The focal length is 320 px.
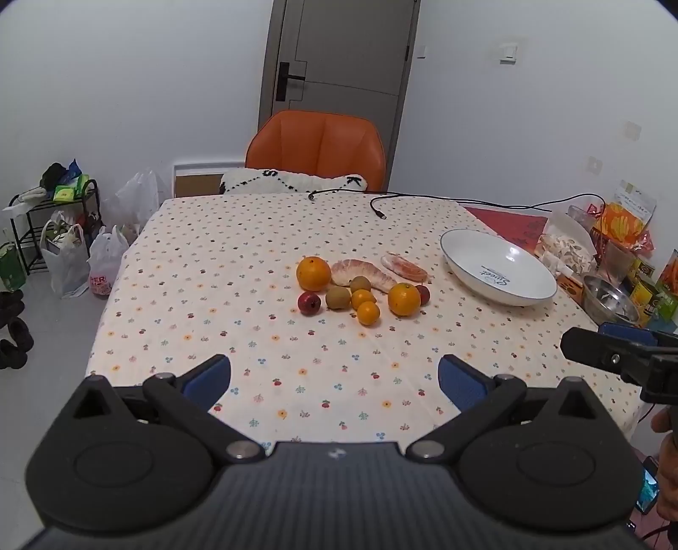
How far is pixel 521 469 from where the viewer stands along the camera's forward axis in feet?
0.154

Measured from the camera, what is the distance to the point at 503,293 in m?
0.367

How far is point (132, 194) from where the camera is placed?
1312 mm

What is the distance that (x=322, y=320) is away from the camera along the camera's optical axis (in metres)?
0.337

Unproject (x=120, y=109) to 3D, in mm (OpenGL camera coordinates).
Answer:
(-1197, 957, -1234)

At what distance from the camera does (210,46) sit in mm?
1228

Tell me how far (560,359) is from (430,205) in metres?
0.487

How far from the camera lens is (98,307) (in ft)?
4.152

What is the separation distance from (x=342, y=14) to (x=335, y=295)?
181.4 cm

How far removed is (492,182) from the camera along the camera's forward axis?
3.914 feet

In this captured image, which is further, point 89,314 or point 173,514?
point 89,314

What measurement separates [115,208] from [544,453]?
1790mm

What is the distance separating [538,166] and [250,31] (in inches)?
61.17

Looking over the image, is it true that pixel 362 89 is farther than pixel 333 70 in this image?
Yes

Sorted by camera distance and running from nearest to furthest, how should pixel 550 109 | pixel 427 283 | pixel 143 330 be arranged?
pixel 143 330 < pixel 427 283 < pixel 550 109

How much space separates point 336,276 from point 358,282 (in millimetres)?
35

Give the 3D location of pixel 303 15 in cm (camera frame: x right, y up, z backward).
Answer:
(-19.0, 147.1, -125.6)

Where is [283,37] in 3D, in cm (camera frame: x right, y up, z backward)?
(-29.6, 133.7, -131.0)

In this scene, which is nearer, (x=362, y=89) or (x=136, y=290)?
(x=136, y=290)

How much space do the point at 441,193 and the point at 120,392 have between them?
5.407ft

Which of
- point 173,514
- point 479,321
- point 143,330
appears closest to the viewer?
point 173,514

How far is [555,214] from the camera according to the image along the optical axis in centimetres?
52.9

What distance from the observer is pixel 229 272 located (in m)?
0.385
